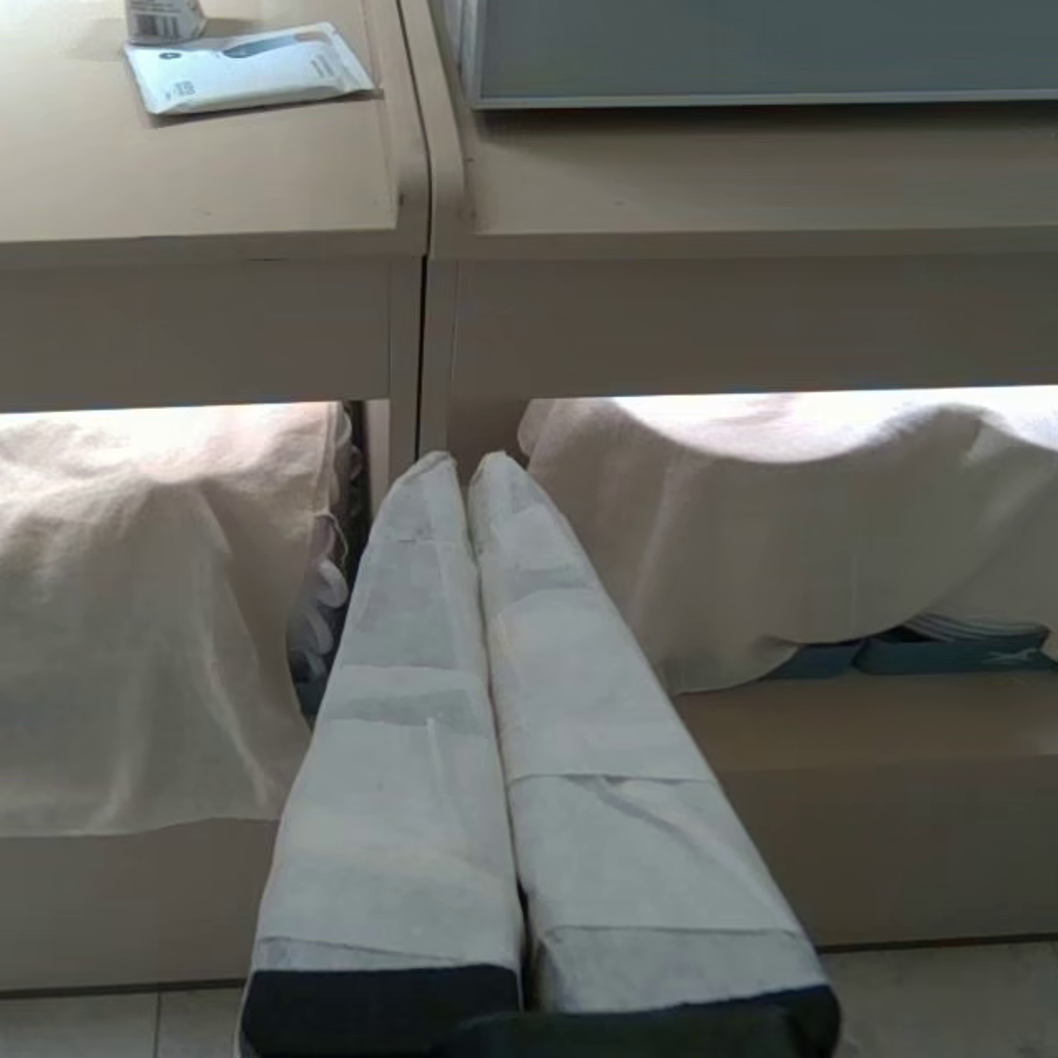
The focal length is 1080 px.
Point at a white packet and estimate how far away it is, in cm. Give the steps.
Location: (293, 63)
Edge pixels: (138, 82), (356, 58)
Apparent size = sqrt((356 - 138)^2 + (82 - 58)^2) = 219 px
Actual size ≈ 12.0 cm
Depth = focal length * actual size / apparent size = 1080 * 12.0 / 219 = 59.2 cm
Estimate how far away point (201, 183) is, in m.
0.513
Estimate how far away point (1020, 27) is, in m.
0.529
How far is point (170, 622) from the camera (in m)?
0.799
